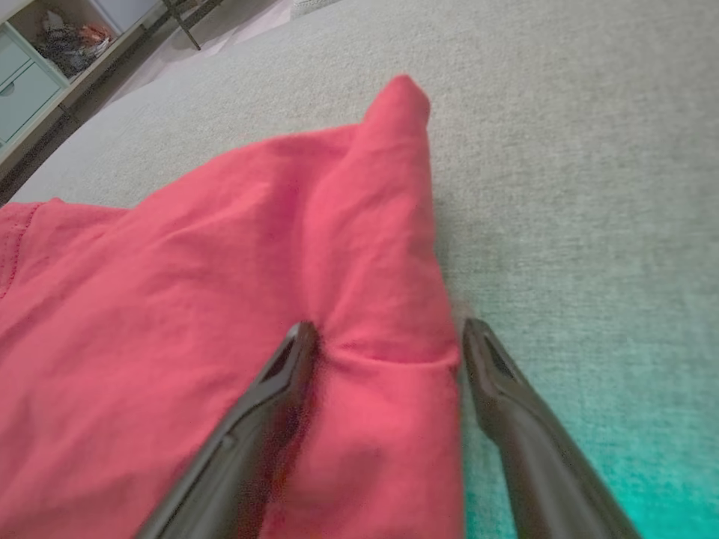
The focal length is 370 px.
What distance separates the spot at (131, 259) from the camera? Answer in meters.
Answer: 0.116 meters.
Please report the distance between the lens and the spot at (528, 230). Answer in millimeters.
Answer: 103 millimeters.
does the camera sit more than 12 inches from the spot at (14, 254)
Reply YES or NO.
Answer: NO.
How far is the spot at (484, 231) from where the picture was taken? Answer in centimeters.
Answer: 10.9 centimeters.
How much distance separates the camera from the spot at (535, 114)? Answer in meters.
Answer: 0.124 meters.
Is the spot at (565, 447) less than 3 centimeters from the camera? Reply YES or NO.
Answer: NO.
